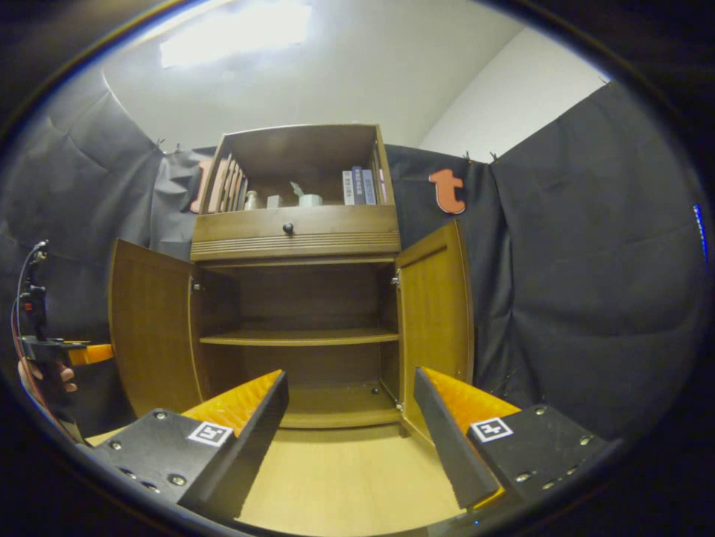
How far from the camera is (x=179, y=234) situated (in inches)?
30.90

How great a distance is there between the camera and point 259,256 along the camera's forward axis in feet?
1.810

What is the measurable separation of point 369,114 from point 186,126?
6.231 ft

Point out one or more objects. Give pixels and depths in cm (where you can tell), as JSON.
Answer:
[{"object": "light wooden floor", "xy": [348, 477]}, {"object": "tall brown wooden shoe cabinet", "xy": [296, 246], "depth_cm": 56.9}, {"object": "bright ceiling light", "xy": [236, 33]}, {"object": "pale ceiling", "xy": [355, 67]}, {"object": "plain white wall", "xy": [512, 97]}]

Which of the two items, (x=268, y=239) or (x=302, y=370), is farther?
(x=302, y=370)

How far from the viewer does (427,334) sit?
430 mm

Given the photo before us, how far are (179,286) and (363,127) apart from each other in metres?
0.840

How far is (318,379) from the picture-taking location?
0.858 m

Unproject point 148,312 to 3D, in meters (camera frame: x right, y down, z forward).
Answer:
(-0.409, 0.094, 0.325)

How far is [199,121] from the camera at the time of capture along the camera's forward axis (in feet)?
4.967

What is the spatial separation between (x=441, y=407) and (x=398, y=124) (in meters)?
2.795

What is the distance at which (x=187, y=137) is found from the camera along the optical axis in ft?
5.452

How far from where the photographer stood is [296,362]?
2.818ft

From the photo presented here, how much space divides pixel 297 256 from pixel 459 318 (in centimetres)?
40.4

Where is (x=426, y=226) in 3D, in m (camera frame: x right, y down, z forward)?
(0.327, -0.227, 1.080)

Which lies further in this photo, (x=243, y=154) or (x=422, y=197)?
(x=422, y=197)

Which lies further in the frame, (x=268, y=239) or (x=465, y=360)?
(x=268, y=239)

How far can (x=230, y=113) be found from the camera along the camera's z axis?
1579 millimetres
